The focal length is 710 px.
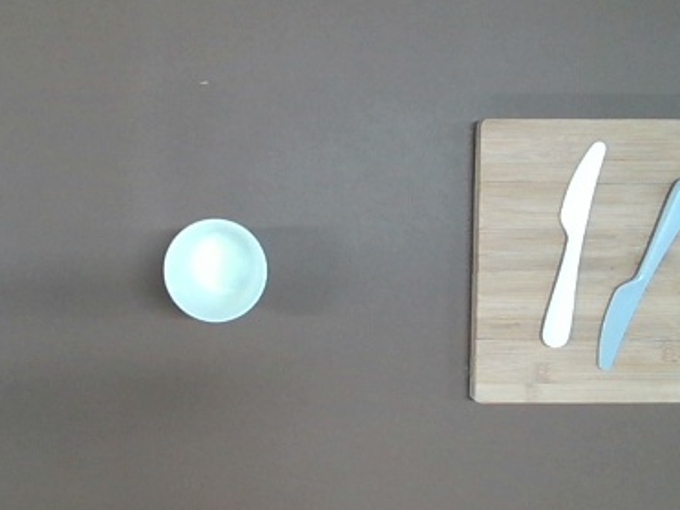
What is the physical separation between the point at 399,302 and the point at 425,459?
0.14 meters

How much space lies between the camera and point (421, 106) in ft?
1.99

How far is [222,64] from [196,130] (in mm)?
58

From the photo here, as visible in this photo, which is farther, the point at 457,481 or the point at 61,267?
the point at 457,481

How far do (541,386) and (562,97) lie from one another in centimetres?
24.4

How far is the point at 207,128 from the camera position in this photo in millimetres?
591

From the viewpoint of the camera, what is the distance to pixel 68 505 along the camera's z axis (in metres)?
0.59

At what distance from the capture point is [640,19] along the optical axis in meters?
0.62

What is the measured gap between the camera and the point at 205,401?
0.60 metres

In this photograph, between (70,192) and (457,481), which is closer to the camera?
(70,192)

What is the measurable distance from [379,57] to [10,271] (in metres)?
0.36

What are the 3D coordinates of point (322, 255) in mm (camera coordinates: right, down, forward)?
(-16, 0, 605)

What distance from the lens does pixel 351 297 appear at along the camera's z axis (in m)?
0.61

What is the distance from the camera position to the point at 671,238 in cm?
61.3

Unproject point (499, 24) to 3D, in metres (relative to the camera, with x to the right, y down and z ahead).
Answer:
(0.132, -0.191, 0.608)

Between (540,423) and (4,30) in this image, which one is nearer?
(4,30)

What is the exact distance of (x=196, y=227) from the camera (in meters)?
0.55

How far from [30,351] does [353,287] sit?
28.4 cm

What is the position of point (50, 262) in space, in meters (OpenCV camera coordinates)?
(-0.247, 0.006, 0.584)

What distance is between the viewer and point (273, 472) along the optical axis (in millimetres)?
609

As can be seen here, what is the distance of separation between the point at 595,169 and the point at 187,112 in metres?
0.34
